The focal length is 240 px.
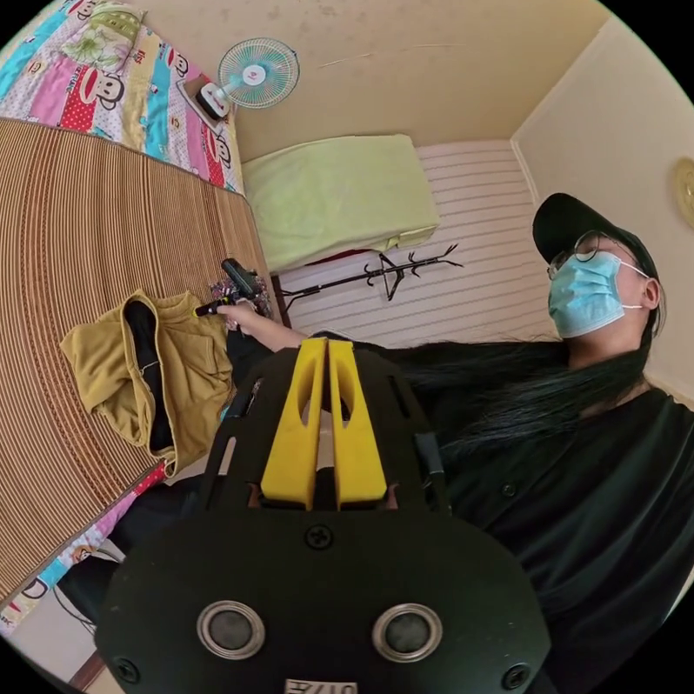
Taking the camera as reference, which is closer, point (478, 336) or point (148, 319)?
point (148, 319)

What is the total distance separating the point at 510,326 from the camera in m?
2.58

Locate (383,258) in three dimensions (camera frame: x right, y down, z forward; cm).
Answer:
(37.8, -90.5, 241.4)

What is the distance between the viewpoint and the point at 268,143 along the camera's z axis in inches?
61.72

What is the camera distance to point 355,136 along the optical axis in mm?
1764

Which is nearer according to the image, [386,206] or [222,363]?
[222,363]

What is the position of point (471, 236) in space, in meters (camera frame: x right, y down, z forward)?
(1.394, -1.214, 2.357)

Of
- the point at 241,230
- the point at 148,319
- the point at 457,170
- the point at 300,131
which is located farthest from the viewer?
the point at 457,170

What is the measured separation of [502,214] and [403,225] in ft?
4.41

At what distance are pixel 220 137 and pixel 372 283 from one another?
1956mm

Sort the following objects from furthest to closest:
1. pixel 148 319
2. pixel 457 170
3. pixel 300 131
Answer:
pixel 457 170, pixel 300 131, pixel 148 319

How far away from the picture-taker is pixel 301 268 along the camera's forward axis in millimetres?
2508

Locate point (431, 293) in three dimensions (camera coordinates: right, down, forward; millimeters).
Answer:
(935, -583, 2570)

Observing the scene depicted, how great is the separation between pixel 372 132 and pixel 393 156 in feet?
1.03

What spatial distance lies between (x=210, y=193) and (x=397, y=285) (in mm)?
2091

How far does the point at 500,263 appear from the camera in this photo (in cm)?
240.4

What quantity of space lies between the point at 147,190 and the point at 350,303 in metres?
2.25

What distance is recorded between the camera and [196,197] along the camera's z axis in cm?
70.8

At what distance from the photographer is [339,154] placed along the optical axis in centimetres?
180.0

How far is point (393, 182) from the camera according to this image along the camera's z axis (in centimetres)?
194.5

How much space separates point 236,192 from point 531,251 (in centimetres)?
309.1

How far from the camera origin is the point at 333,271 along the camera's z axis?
2.51 meters

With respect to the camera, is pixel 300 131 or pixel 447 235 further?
pixel 447 235
